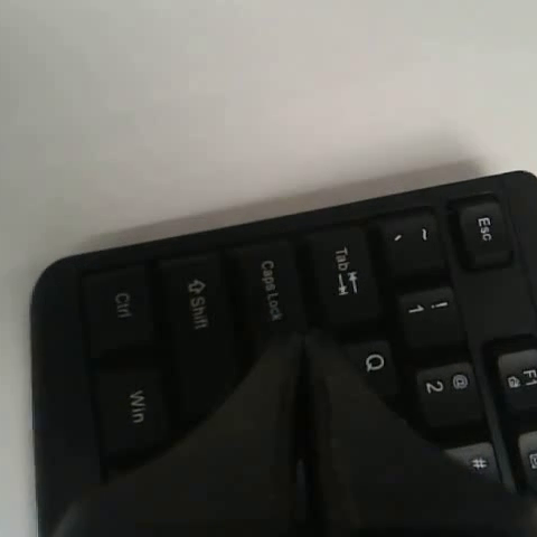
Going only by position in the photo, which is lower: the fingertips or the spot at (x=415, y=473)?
The spot at (x=415, y=473)
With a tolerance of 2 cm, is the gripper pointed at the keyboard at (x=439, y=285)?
No
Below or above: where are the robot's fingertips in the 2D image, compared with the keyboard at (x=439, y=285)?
Below
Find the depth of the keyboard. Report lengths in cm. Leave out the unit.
14.0
